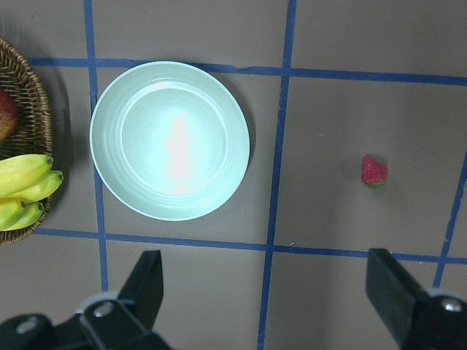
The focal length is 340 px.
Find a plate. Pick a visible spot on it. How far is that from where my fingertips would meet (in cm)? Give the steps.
Where the fingertips would meet: at (263, 256), depth ≈ 15.9 cm
Plate: at (169, 138), depth ≈ 43.3 cm
Forward = object depth - fingertip depth = 43.3 - 15.9 = 27.4 cm
Right of the fingertips ≈ -10.0 cm
Down from the fingertips ≈ -8.3 cm
Total distance = sqrt(forward^2 + right^2 + down^2) = sqrt(27.4^2 + (-10.0)^2 + (-8.3)^2) = 30.3 cm
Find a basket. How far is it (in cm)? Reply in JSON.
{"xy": [31, 138], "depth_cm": 43.8}
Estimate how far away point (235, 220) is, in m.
0.467
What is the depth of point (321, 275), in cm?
48.5
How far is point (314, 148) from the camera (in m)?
0.435
